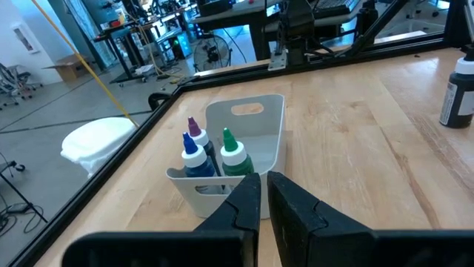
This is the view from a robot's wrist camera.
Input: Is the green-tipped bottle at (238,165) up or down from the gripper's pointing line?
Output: down
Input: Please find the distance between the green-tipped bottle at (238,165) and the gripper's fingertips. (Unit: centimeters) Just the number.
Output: 15.7
